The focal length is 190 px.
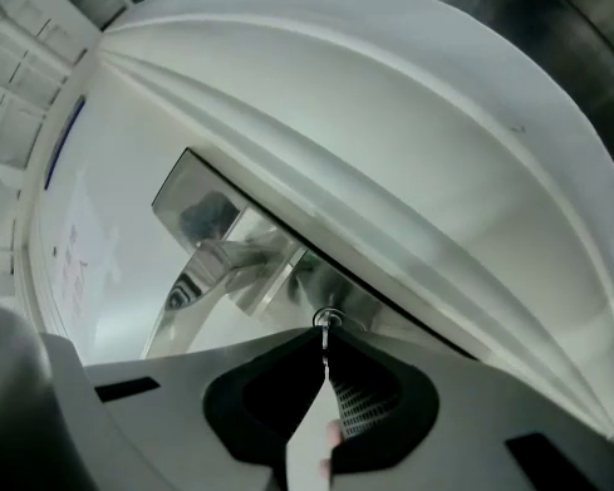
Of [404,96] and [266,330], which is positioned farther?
[266,330]

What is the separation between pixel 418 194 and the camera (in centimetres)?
8.9

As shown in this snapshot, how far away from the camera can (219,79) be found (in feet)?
0.38

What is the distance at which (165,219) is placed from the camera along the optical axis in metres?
0.16

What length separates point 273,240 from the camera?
5.14 inches

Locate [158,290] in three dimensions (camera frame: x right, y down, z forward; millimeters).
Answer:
(-151, 47, 167)

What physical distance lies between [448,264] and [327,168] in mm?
94

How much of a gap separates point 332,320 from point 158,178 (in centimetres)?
21.6

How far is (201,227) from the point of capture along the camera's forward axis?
151 mm

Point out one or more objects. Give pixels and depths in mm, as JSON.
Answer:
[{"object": "door", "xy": [426, 141], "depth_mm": 82}, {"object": "lever handle", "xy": [225, 264], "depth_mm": 87}, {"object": "lock cylinder", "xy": [325, 319], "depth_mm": 125}]

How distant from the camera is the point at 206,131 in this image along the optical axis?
133 mm

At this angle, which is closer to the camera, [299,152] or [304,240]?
[299,152]

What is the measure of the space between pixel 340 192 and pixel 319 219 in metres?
0.03

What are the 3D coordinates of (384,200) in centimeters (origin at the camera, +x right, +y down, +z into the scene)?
(4.4, -2.6, 9.9)

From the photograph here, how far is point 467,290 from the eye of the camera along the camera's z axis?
92 millimetres

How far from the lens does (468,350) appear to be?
0.11 meters

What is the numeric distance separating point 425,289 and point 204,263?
124 millimetres
